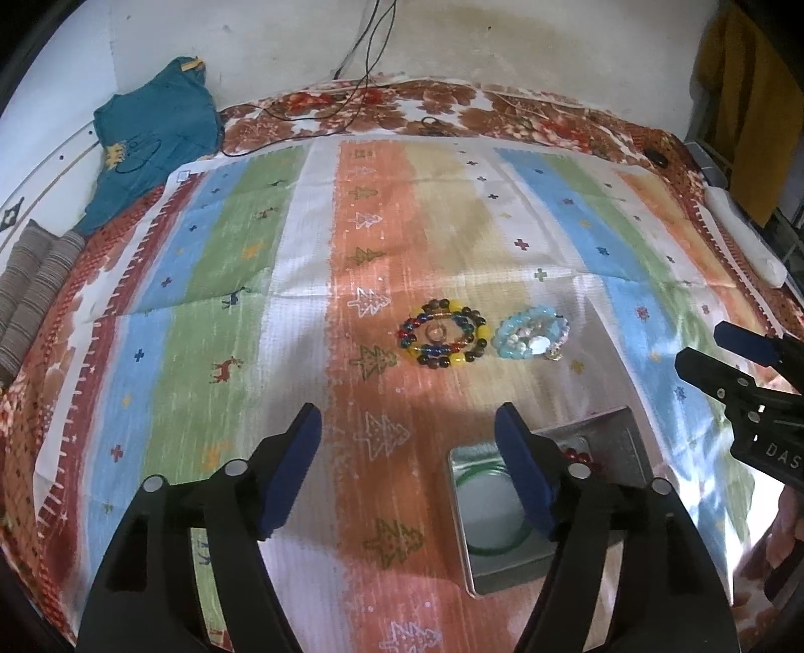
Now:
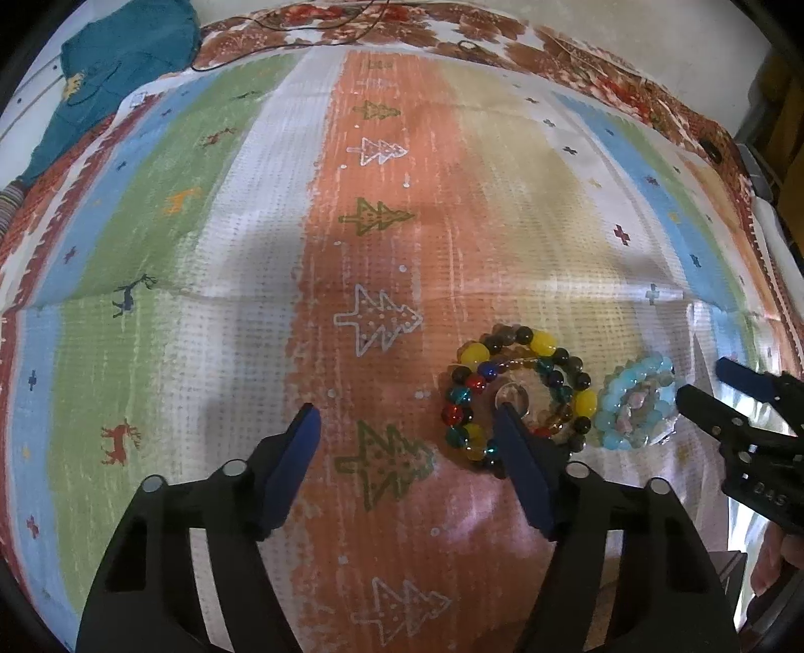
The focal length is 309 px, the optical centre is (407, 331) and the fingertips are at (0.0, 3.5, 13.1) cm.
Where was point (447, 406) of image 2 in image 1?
[402, 334]
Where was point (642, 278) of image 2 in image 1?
[532, 266]
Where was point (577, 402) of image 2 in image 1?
[477, 331]
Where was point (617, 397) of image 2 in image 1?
[506, 329]
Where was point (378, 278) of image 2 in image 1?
[368, 284]
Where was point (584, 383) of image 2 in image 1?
[481, 322]
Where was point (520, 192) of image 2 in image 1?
[449, 231]
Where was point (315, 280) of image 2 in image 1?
[337, 287]
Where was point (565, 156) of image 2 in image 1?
[487, 202]
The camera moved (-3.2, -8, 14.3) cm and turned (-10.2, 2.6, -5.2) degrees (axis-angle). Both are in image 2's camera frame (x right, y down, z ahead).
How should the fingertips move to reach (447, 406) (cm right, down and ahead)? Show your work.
Same point in image 1: (402, 334)
Lens distortion: small
Without the rotation = (402, 334) rotated by (10.2, -2.6, 5.2) degrees = (390, 277)
Shift in y = 277 - 406 = -129 px
Pixels from centre = 277 - 331 = -54 px
Depth = (focal length × move down - pixels from centre × move ahead) / shift = (309 × (-8) - (-54) × 14.3) / (-129) = (-2472 - (-772.2)) / (-129) = -1699.8 / (-129) = 13.2 cm
Right of the camera = (x - centre x) × depth / focal length = (447 - 407) × 13.2 / 309 = 1.7 cm
Down from the camera = (y - centre y) × depth / focal length = (406 - 331) × 13.2 / 309 = 3.2 cm
Offset = (right, down, depth) - fingertips = (1.7, 3.2, 13.2) - (0.0, 3.5, 13.1) = (1.7, -0.3, 0.1) cm
Between the fingers? yes
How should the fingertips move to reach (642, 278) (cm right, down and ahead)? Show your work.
Same point in image 1: (532, 266)
Lens distortion: too large to triangulate
Depth by eye ≈ 17.6 cm
Right of the camera ≈ 17.3 cm
Down from the camera ≈ -3.9 cm
Offset = (right, down, depth) - fingertips = (17.3, -3.9, 17.6) - (0.0, 3.5, 13.1) = (17.3, -7.4, 4.5) cm
Between the fingers? no
